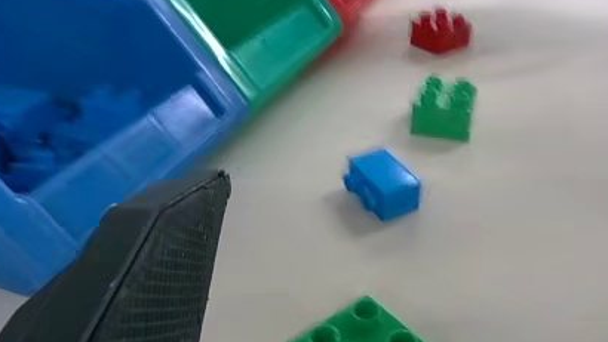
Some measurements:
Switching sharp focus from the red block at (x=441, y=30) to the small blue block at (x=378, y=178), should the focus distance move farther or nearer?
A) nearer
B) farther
A
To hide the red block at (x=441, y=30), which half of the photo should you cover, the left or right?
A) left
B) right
B
